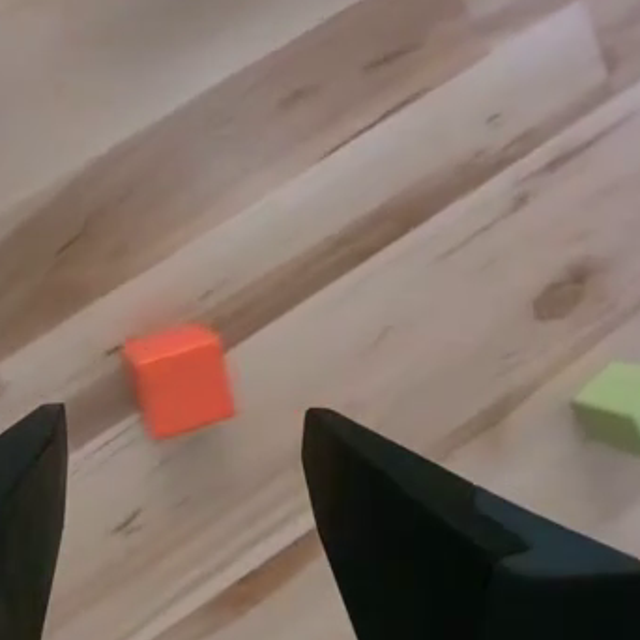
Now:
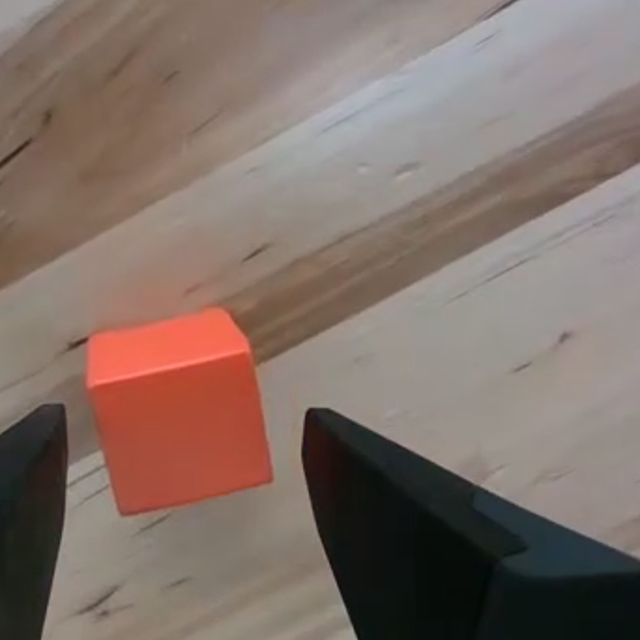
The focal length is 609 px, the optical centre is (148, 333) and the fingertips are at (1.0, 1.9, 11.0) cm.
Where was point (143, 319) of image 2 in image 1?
[150, 332]
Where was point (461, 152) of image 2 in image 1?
[320, 227]
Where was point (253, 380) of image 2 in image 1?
[222, 361]
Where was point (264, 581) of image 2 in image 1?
[237, 494]
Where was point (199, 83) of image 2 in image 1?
[179, 194]
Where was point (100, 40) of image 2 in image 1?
[121, 176]
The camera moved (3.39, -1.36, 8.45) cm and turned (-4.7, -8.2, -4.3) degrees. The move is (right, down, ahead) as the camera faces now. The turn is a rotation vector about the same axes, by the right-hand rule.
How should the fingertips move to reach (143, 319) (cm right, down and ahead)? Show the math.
In image 1: (150, 332)
Lens distortion: small
Without the rotation = (150, 332) rotated by (4.7, 8.2, 4.3) degrees = (240, 285)
Disparity in x = 240 - 143 = 97 px
Pixels from centre = 240 - 148 = 92 px
Depth = (focal length * move right - pixels from centre * move ahead) / disparity = (609 * 3.39 - 92 * 8.45) / 97 = (2064.51 - 777.4) / 97 = 1287.11 / 97 = 13.3 cm
Right of the camera = (x - centre x) * depth / focal length = (143 - 148) * 13.3 / 609 = -0.1 cm
Down from the camera = (y - centre y) * depth / focal length = (319 - 333) * 13.3 / 609 = -0.3 cm
From the fingertips = (right, down, depth) - fingertips = (-0.1, -0.3, 13.3) - (1.0, 1.9, 11.0) = (-1.1, -2.2, 2.3) cm
Between the fingers? no
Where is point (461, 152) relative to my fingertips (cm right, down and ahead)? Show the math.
In image 1: (320, 227)
Lens distortion: small
Without the rotation = (320, 227) rotated by (4.7, 8.2, 4.3) degrees = (433, 185)
Disparity in y = 185 - 152 = 33 px
Pixels from centre = 185 - 333 = -148 px
Depth = (focal length * move down - pixels from centre * move ahead) / disparity = (609 * (-1.36) - (-148) * 8.45) / 33 = (-828.24 - (-1250.6)) / 33 = 422.36 / 33 = 12.8 cm
Right of the camera = (x - centre x) * depth / focal length = (461 - 148) * 12.8 / 609 = 6.6 cm
Down from the camera = (y - centre y) * depth / focal length = (152 - 333) * 12.8 / 609 = -3.8 cm
From the fingertips = (right, down, depth) - fingertips = (6.6, -3.8, 12.8) - (1.0, 1.9, 11.0) = (5.6, -5.7, 1.8) cm
Between the fingers? no
